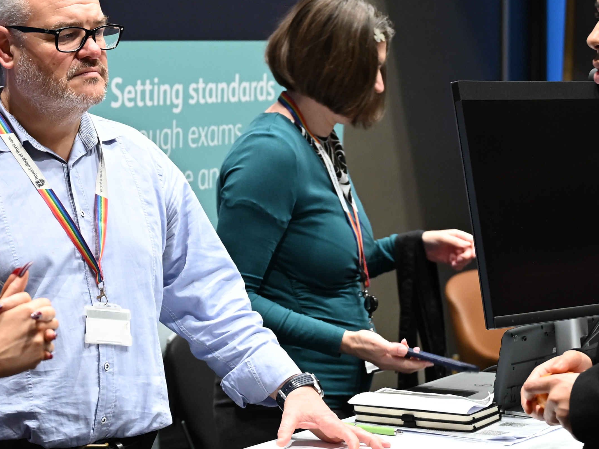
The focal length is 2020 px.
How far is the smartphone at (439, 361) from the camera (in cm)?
342.0
